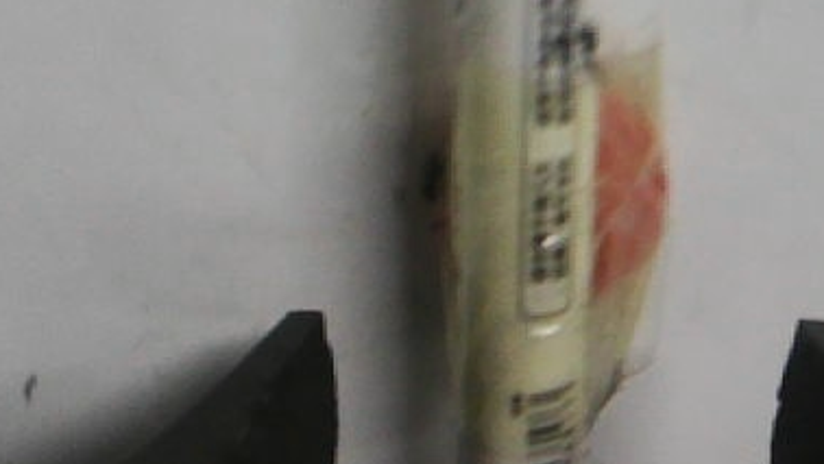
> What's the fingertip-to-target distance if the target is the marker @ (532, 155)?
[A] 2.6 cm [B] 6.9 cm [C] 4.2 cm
A
